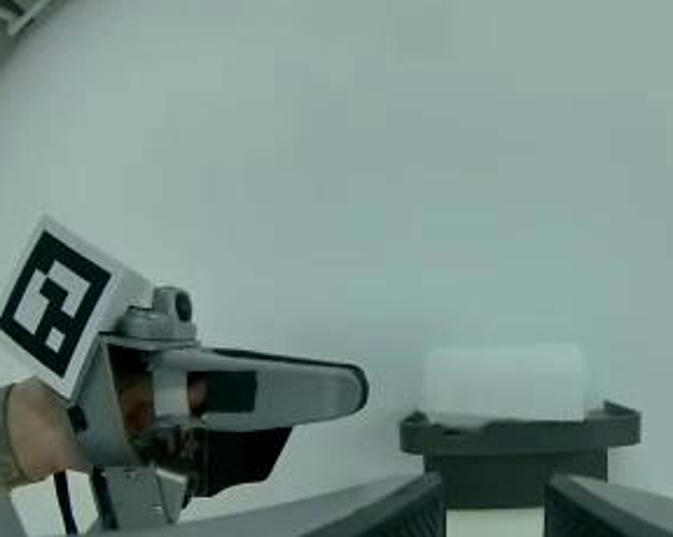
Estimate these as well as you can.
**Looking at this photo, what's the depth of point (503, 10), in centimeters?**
The camera sees point (503, 10) at a depth of 39.1 centimeters.

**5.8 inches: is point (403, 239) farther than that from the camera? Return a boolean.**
True

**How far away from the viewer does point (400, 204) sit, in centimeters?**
Point (400, 204) is at a depth of 36.3 centimeters.

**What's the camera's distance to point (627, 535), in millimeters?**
Point (627, 535) has a depth from the camera of 42 millimeters.

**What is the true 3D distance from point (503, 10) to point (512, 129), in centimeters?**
A string stretched from point (503, 10) to point (512, 129) would measure 21.0 centimeters.

